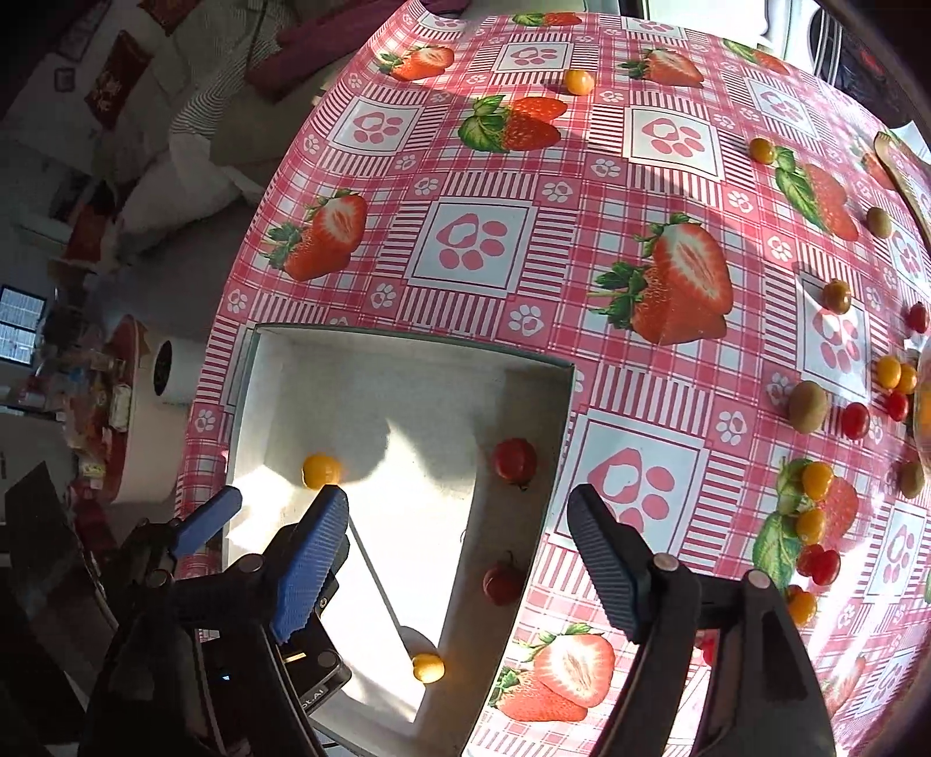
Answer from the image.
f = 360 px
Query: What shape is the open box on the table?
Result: Rectangular
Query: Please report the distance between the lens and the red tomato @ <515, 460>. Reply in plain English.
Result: It's about 0.17 m away.
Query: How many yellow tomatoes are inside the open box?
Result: Two
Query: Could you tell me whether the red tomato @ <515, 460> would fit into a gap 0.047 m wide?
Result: Yes
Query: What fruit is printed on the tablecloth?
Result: Strawberries
